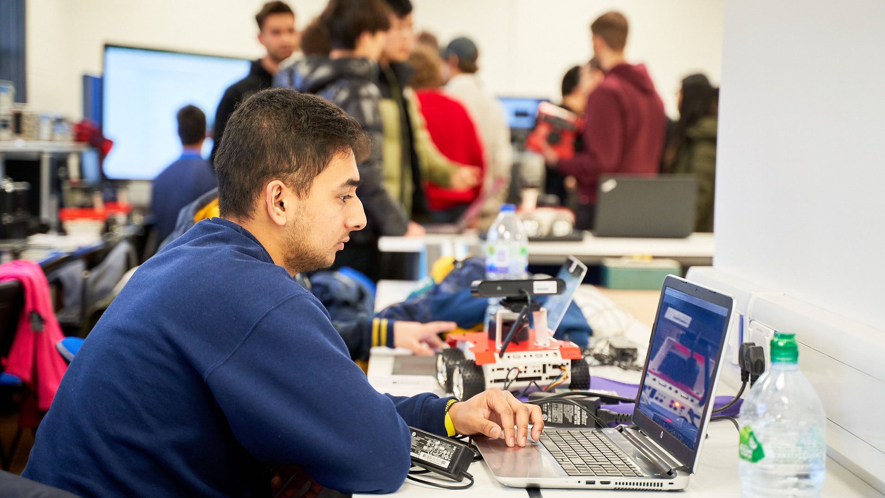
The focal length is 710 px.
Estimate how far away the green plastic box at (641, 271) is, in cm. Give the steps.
Opposite edges: (602, 272), (681, 273)
Physical size ≈ 31.7 cm
Size in the image = √((681 − 602)² + (273 − 272)²) = 79 px
Depth = focal length × physical size ÷ size in the image = 710 × 31.7 ÷ 79 = 284.9 cm
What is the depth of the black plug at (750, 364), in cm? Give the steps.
Opposite edges: (751, 342), (751, 386)
Physical size ≈ 7.0 cm
Size in the image = 386 − 342 = 44 px
Depth = focal length × physical size ÷ size in the image = 710 × 7.0 ÷ 44 = 113.0 cm
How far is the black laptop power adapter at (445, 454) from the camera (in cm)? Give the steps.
Opposite edges: (410, 439), (472, 462)
Physical size ≈ 10.5 cm
Size in the image = √((472 − 410)² + (462 − 439)²) = 66 px
Depth = focal length × physical size ÷ size in the image = 710 × 10.5 ÷ 66 = 113.0 cm
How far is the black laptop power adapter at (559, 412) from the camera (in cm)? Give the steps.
Opposite edges: (527, 401), (598, 407)
Physical size ≈ 13.5 cm
Size in the image = √((598 − 527)² + (407 − 401)²) = 71 px
Depth = focal length × physical size ÷ size in the image = 710 × 13.5 ÷ 71 = 135.0 cm
